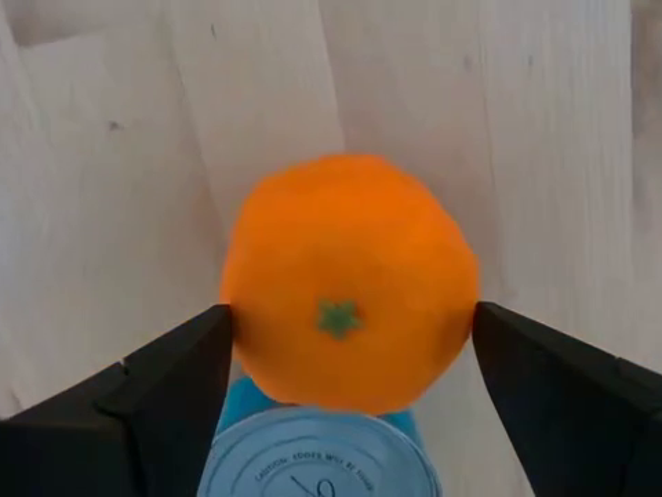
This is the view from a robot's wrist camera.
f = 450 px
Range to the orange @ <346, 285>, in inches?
4.0 inches from the camera.
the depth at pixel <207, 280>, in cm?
15.4 centimeters from the camera.
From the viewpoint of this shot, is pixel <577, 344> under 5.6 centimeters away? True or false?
false
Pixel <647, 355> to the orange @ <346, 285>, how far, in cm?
Just about 13.6 centimeters.
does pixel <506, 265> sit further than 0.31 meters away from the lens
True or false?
false
